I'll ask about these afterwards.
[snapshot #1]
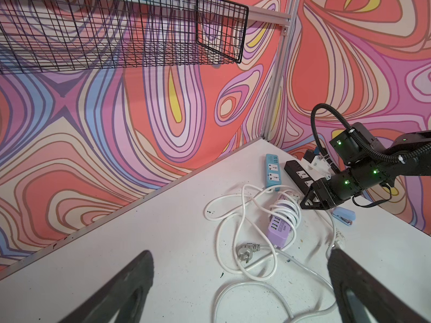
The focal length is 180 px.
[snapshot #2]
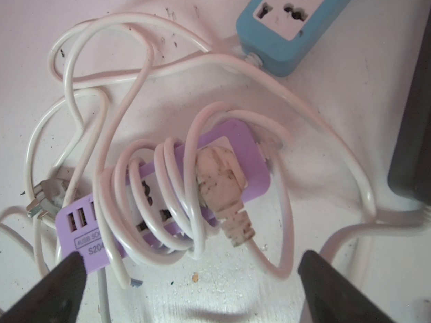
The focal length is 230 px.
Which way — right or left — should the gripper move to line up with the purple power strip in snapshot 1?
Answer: right
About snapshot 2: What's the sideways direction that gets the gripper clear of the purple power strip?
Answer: right
